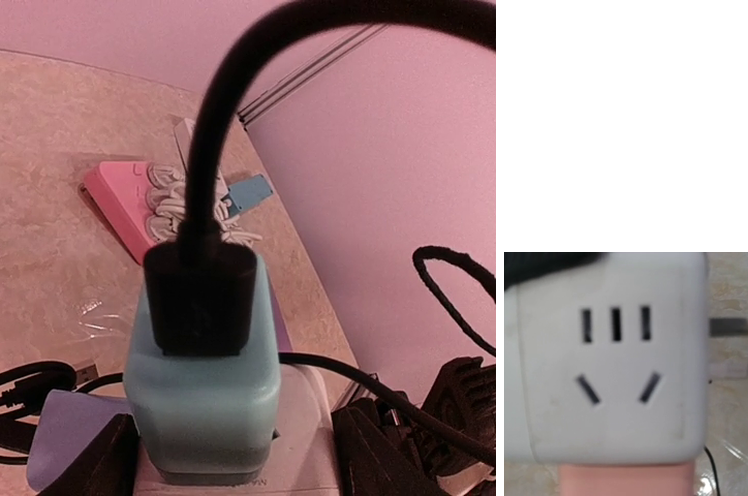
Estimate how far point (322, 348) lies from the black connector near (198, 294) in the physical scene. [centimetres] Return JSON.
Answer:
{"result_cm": 67.5}
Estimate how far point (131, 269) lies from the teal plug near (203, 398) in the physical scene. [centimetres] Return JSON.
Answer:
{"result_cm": 38.2}
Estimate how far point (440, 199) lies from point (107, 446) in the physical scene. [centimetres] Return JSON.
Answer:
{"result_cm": 79.9}
